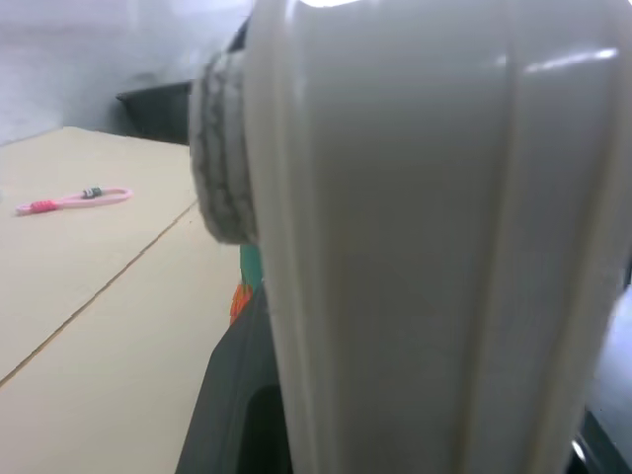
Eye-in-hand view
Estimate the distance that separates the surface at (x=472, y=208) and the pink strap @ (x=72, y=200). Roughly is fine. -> 53 cm
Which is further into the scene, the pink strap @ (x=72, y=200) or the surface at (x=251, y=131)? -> The pink strap @ (x=72, y=200)
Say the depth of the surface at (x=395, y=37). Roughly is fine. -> 5 cm
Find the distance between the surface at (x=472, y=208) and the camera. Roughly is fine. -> 5 cm
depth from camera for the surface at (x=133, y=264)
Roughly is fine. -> 38 cm
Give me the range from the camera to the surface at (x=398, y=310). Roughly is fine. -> 5 cm
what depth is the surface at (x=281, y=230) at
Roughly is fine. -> 5 cm
